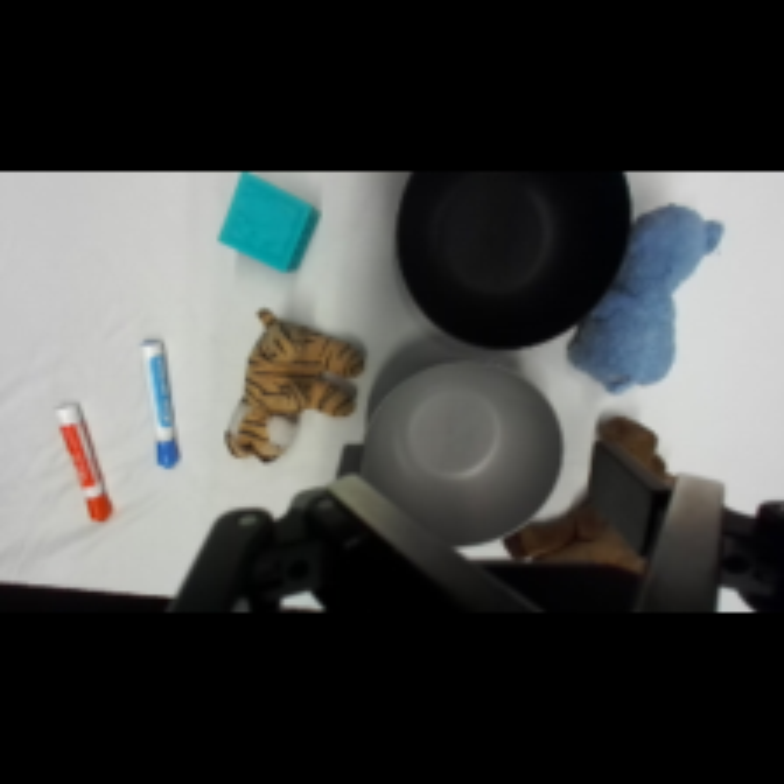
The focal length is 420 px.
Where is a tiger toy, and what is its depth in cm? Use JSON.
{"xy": [288, 386], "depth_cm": 34.1}
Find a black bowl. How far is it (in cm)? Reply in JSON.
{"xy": [512, 250], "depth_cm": 37.8}
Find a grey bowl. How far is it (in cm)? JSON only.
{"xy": [460, 446], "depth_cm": 42.3}
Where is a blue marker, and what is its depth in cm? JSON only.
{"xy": [162, 404], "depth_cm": 40.0}
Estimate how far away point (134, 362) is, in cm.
39.7
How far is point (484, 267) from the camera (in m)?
0.380
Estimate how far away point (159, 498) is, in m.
0.436
